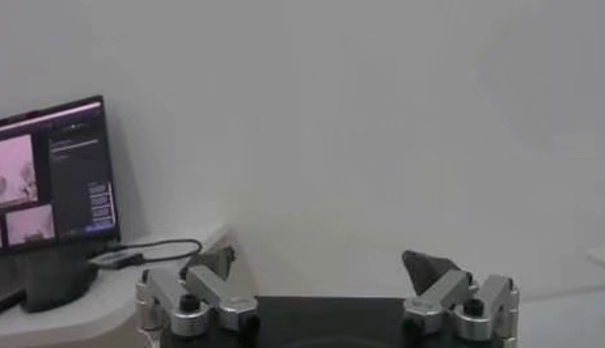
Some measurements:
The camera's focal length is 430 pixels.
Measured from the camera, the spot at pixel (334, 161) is 0.70 m away.
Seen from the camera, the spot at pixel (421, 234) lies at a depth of 0.69 m.
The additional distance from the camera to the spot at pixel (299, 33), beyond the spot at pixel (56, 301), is 0.22 m.
